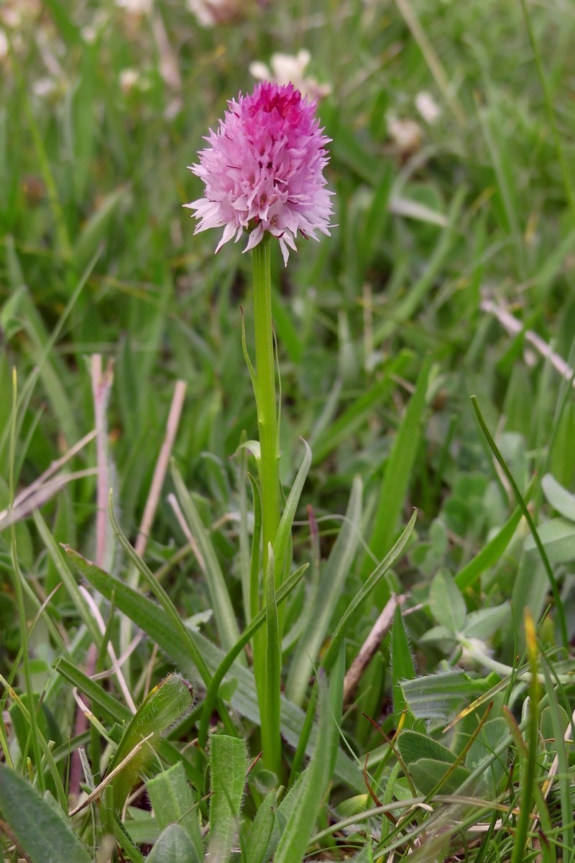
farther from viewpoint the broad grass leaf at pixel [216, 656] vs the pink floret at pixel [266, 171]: broad grass leaf
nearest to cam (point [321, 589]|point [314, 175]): point [314, 175]
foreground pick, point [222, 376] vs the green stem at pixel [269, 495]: green stem at pixel [269, 495]
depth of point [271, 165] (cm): 21
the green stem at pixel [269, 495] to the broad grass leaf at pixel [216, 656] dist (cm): 4
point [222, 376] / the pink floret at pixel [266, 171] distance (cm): 17
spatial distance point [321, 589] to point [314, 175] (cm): 10
